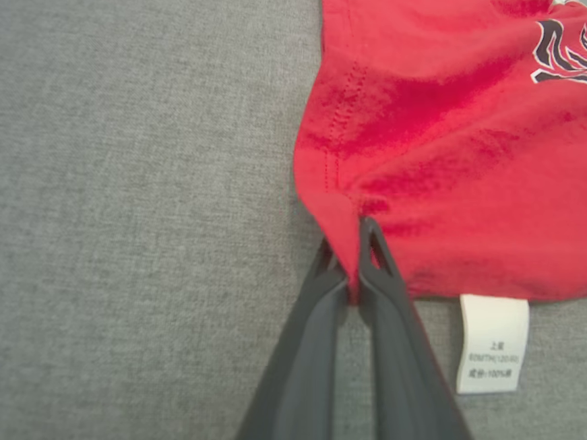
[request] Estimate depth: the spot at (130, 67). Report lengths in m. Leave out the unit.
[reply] 0.144
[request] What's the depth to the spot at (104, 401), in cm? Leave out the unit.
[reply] 9.4
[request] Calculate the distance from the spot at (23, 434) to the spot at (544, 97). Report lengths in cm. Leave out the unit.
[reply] 24.1
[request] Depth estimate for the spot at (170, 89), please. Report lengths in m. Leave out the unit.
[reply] 0.140
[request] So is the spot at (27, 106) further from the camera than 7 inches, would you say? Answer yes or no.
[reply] No.
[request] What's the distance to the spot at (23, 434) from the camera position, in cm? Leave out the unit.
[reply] 9.0
